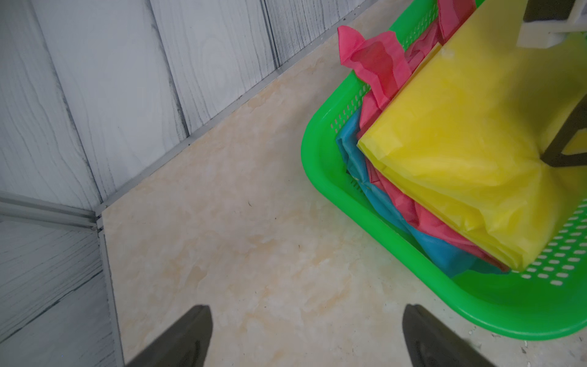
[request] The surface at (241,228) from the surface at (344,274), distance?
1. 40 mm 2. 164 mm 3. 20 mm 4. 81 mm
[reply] 2
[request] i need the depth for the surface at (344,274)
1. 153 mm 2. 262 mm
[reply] 2
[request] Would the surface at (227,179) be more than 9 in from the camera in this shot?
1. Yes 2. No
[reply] 1
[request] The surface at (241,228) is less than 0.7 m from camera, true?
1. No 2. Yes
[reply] 2
